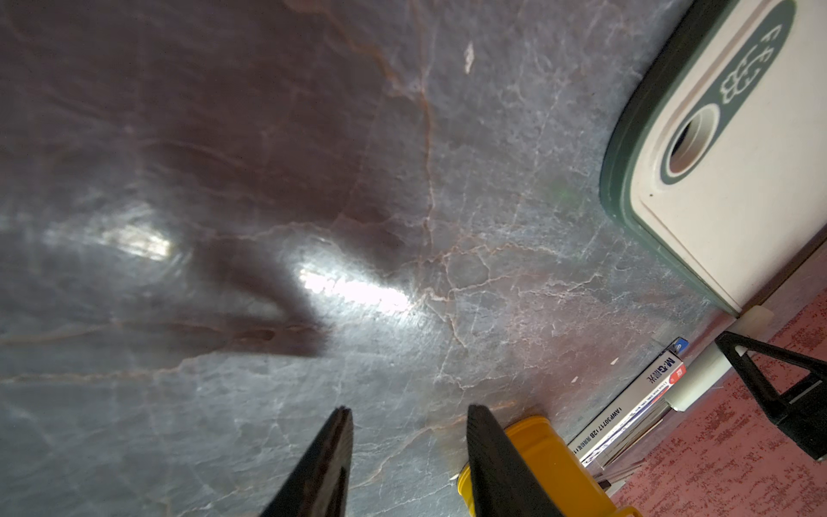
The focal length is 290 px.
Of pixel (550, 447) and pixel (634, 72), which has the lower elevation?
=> Pixel (634, 72).
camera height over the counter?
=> 7.7 centimetres.
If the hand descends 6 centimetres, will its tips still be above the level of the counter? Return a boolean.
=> False.
